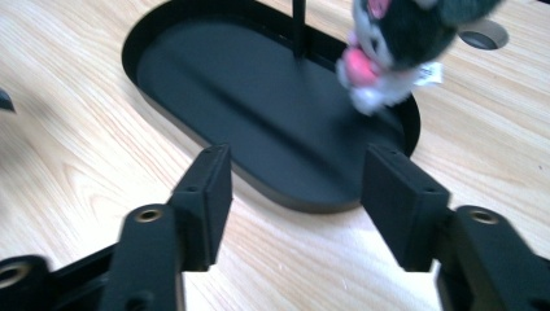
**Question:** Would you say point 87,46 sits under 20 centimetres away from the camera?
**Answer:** no

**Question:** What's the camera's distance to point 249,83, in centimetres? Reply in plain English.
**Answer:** I'd say 28.0 centimetres.

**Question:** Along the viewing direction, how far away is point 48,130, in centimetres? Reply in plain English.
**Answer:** Around 27.2 centimetres.

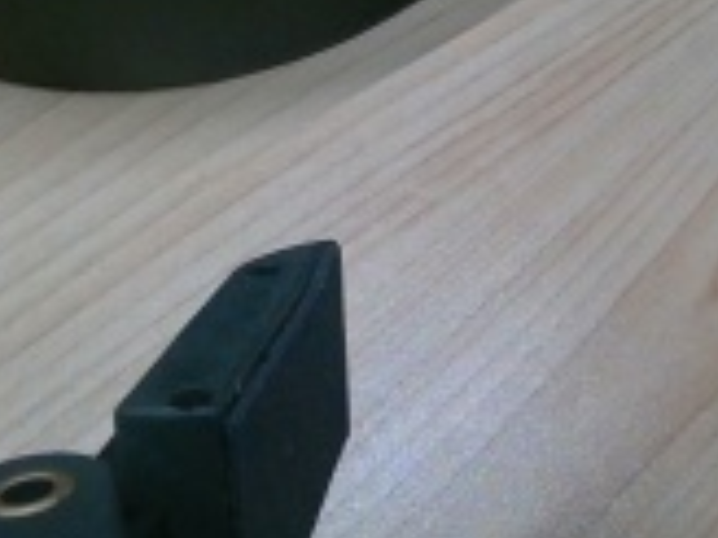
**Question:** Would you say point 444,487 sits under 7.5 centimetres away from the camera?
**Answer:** no

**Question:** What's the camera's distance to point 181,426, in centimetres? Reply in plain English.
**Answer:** I'd say 6.8 centimetres.

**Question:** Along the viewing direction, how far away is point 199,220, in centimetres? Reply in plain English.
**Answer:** Around 17.2 centimetres.

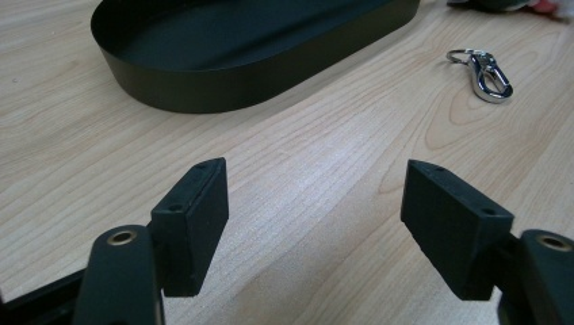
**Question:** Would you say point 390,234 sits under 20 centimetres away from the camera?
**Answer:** yes

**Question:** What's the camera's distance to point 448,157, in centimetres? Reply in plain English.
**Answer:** I'd say 16.3 centimetres.

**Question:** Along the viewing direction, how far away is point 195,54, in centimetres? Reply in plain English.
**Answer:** Around 21.9 centimetres.

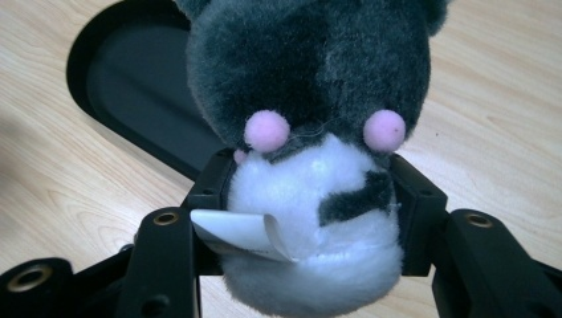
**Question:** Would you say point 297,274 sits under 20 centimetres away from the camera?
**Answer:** yes

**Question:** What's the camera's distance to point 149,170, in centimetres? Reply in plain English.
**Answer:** I'd say 29.8 centimetres.

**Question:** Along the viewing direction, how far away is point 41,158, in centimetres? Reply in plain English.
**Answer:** Around 31.4 centimetres.

